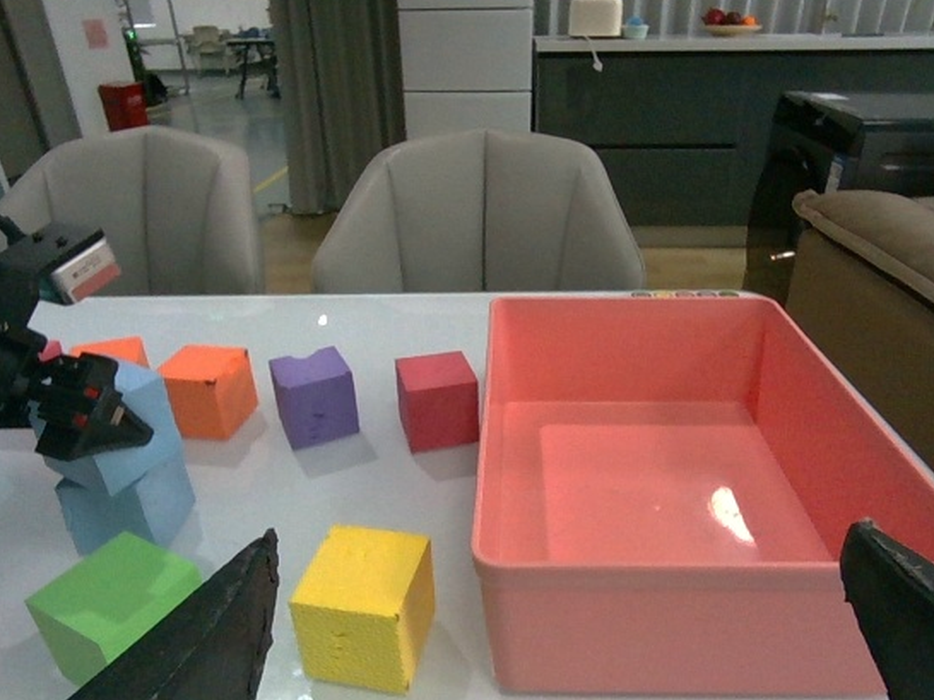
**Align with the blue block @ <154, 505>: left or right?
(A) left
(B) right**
A

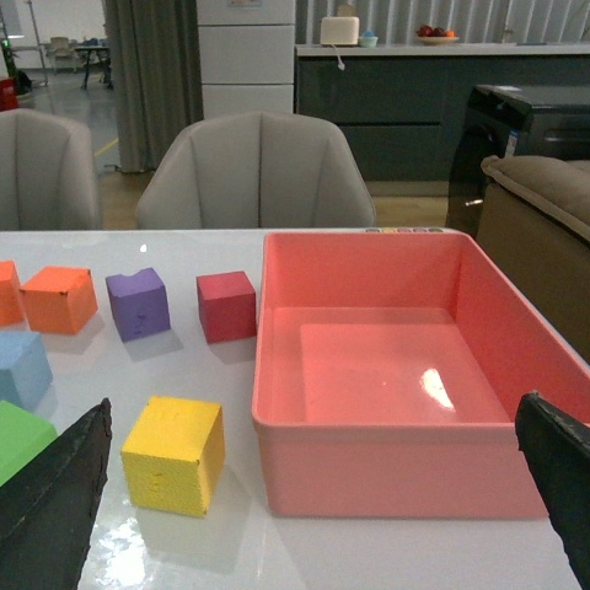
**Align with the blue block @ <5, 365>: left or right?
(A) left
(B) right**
A

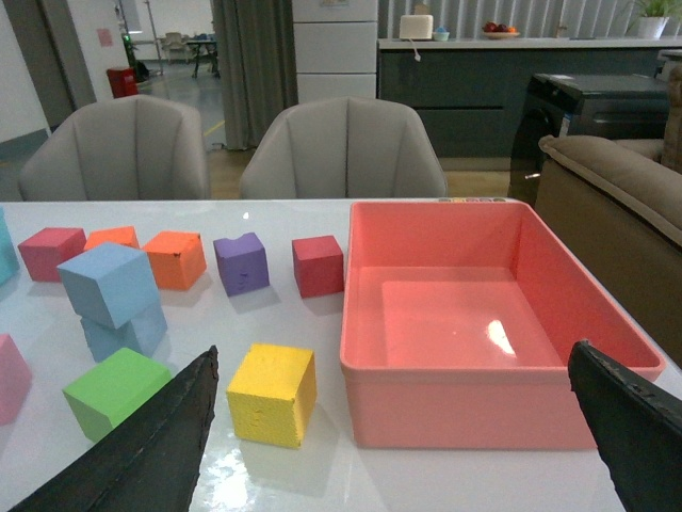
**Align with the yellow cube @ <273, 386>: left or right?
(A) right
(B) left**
B

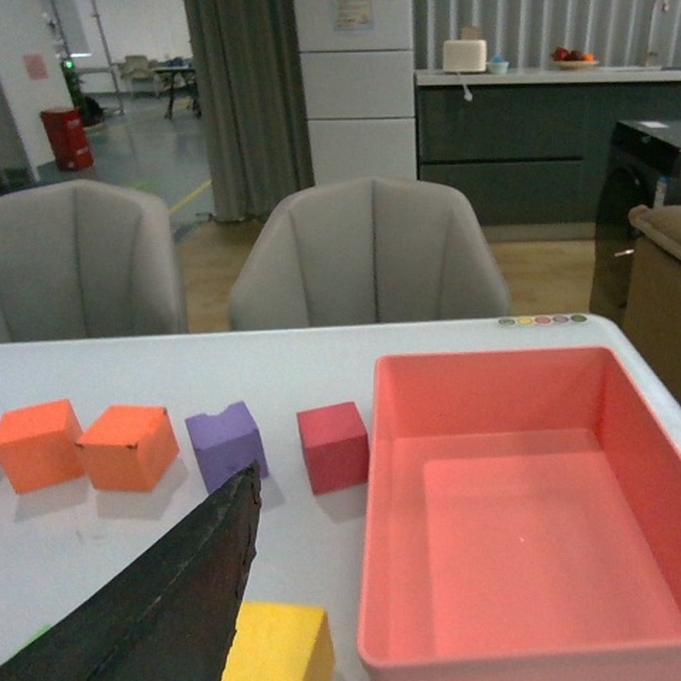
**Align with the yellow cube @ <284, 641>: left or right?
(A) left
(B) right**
A

